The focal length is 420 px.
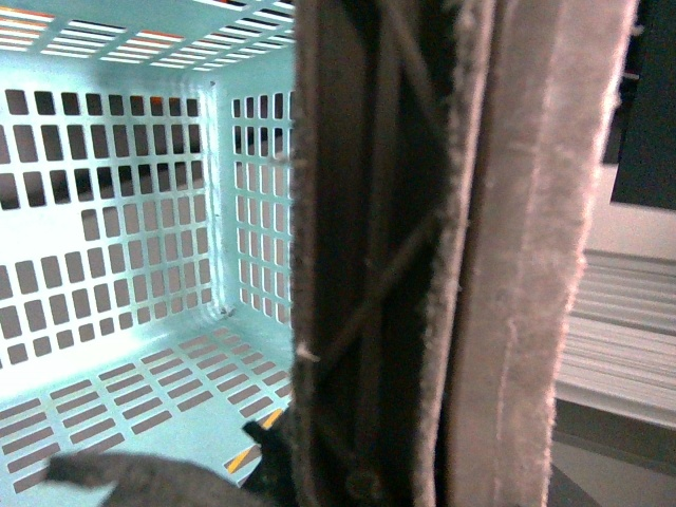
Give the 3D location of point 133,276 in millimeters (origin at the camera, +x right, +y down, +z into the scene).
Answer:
(-152, 12, 313)

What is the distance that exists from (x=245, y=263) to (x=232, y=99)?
12.7cm

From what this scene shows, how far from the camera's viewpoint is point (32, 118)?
24.1 cm

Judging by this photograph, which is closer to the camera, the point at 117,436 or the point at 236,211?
the point at 117,436

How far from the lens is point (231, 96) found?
30.5 cm

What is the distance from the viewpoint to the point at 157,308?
33.6 cm

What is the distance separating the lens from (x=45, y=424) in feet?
0.834

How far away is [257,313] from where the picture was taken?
35.1 cm

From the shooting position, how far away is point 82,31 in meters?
0.201

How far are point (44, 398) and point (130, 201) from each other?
14.2cm

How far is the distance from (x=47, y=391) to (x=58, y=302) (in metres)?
0.060

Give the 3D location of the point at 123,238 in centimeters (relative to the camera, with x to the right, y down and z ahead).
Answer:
(-15.5, -1.6, 30.2)

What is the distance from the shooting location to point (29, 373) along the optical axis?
0.909 ft

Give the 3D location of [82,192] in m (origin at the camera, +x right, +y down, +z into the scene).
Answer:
(-0.168, -0.044, 0.276)

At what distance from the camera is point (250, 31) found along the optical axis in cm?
22.8

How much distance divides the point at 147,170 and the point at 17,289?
12.2 centimetres

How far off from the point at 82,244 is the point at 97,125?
0.080 metres

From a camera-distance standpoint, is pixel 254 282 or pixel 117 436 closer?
pixel 117 436

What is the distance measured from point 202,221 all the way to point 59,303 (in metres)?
0.115

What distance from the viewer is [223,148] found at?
0.326 meters
